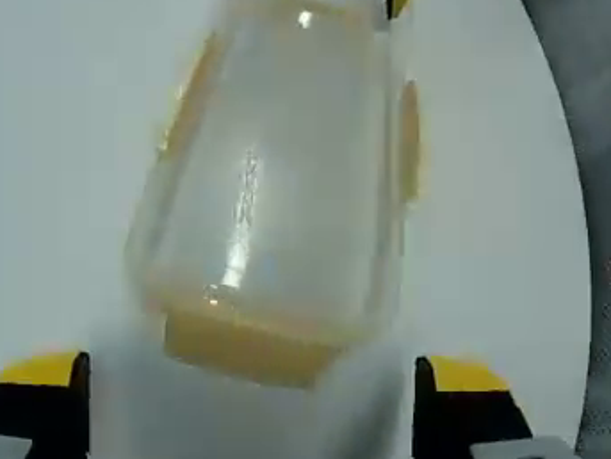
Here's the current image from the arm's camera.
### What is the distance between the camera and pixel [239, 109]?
6.7 inches or so.

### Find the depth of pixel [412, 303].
The depth is 6.2 inches.

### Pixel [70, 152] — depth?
Looks like 5.8 inches.

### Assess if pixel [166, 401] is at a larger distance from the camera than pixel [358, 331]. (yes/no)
no

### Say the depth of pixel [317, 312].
Somewhere near 5.8 inches.

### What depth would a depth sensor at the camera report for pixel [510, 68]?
Somewhere near 9.1 inches.

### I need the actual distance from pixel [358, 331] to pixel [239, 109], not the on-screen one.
My estimate is 4.5 inches.

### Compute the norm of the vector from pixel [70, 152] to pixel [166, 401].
Roughly 4.6 inches in a straight line.

